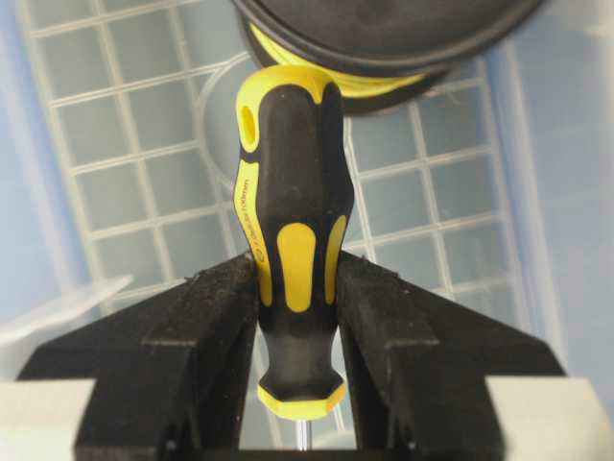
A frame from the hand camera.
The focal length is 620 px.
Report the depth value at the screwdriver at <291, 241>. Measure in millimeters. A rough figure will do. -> 121
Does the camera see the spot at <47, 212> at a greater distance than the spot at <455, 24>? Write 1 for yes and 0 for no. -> 1
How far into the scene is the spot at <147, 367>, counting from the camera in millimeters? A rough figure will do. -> 82
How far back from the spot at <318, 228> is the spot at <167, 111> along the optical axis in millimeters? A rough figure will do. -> 106
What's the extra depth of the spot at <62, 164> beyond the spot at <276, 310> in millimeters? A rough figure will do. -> 102
